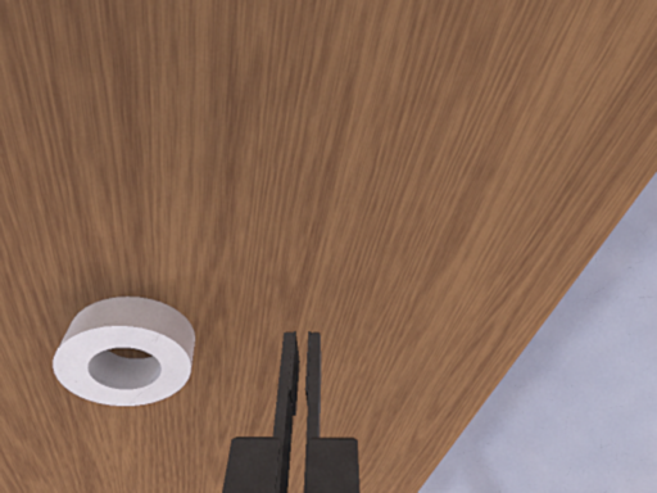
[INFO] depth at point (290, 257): 17.8 centimetres
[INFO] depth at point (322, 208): 16.6 centimetres
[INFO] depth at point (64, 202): 14.2 centimetres
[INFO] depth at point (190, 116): 13.3 centimetres
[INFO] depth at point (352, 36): 12.8 centimetres
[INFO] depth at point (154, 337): 16.6 centimetres
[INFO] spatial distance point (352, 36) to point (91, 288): 15.6 centimetres
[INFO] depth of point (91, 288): 16.7 centimetres
